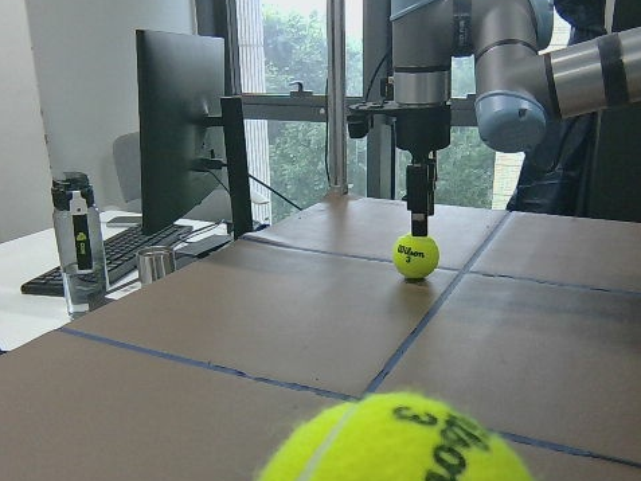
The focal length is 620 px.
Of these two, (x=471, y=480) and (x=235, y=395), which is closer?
(x=471, y=480)

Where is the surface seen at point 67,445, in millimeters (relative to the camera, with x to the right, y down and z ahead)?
(-217, 176, 537)

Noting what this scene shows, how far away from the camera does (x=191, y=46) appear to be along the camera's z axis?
3.782 feet

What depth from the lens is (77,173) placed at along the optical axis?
1.016 meters

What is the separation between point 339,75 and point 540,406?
35.85 inches

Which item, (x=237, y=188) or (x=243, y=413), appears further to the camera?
(x=237, y=188)

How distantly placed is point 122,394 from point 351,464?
531 millimetres

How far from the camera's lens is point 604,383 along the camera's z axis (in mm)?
615

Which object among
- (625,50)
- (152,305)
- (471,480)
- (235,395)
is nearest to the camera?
(471,480)

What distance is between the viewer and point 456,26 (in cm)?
78.3

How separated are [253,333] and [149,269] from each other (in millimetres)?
310

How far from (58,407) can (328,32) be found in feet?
3.111

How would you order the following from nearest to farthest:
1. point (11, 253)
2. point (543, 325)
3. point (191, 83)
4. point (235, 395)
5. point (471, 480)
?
point (471, 480) → point (235, 395) → point (543, 325) → point (191, 83) → point (11, 253)

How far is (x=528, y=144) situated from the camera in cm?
71.3

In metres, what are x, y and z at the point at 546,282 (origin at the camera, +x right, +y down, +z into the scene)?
(0.328, 0.061, 0.893)

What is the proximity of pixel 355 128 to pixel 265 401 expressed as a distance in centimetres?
39.9

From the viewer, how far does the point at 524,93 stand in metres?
0.707

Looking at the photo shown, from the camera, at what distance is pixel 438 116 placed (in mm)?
800

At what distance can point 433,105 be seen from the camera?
795 millimetres

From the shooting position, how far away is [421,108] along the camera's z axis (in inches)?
31.20

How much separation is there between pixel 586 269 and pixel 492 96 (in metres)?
0.371

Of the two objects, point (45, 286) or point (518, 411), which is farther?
point (45, 286)

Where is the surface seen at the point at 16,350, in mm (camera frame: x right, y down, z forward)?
(-345, 125, 717)
